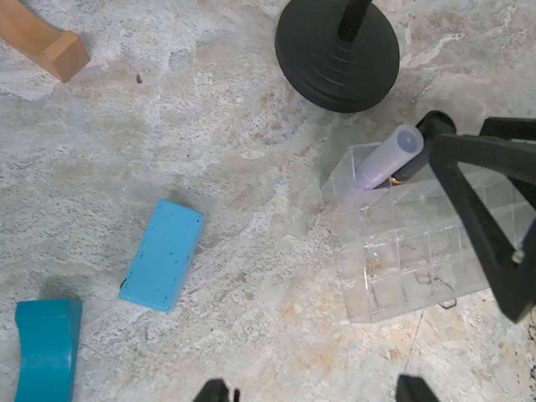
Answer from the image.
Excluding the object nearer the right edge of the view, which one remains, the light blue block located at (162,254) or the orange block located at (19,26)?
the orange block

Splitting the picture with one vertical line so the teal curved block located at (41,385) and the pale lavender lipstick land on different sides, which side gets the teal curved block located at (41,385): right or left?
left

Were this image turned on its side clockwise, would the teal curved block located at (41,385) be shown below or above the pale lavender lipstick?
above

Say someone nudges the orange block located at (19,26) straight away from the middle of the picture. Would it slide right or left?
left

